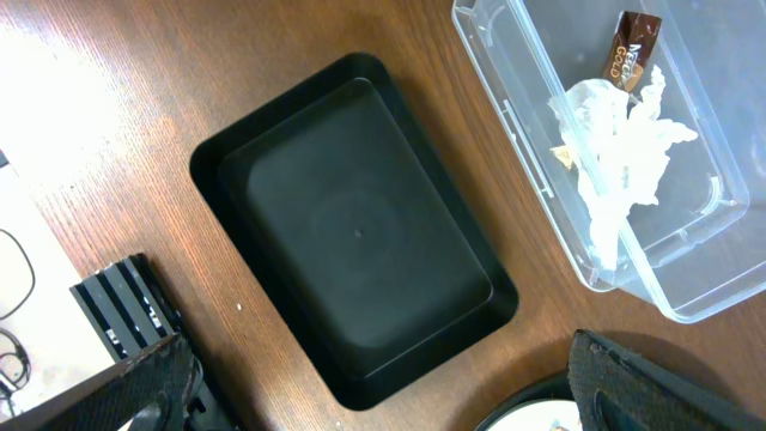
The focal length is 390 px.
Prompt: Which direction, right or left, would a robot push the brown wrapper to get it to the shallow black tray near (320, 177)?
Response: left

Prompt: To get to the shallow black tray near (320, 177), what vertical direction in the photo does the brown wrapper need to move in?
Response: down

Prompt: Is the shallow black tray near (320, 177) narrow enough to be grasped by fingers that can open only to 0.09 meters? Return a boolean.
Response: false

